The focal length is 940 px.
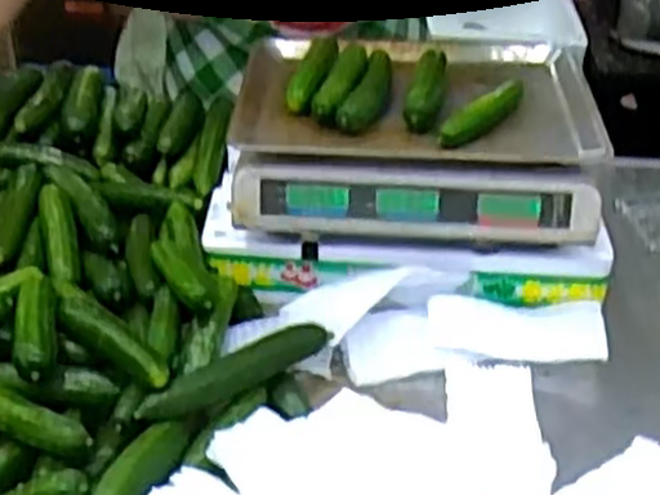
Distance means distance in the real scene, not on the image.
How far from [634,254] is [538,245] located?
175mm

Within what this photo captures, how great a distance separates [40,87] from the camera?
1049 millimetres

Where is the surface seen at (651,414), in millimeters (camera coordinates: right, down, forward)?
(283, 147, 816)

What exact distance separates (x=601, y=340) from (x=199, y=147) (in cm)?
47.9

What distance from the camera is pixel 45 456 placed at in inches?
28.12

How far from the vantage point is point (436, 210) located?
0.837 m

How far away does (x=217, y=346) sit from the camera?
81.1cm

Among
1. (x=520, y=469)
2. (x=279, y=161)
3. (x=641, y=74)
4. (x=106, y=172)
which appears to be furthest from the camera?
(x=641, y=74)

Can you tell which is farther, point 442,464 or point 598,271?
point 598,271

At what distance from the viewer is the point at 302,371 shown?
2.691ft

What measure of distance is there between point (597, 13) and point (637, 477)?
138.7 centimetres

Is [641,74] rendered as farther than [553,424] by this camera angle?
Yes

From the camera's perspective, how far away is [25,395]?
757 millimetres

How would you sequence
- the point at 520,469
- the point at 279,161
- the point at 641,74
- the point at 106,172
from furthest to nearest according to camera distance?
the point at 641,74, the point at 106,172, the point at 279,161, the point at 520,469

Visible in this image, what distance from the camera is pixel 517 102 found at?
0.903 metres

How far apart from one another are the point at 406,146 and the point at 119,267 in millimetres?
288

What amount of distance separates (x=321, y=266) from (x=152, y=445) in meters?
0.268

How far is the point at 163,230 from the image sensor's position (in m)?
0.914

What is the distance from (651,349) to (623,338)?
33mm

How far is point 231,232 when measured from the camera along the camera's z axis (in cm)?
89.0

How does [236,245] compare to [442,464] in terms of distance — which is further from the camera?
[236,245]

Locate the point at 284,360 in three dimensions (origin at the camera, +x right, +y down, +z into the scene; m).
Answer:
(-0.039, 0.095, 0.793)

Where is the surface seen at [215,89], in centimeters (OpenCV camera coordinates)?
(-13.6, -18.8, 112.2)
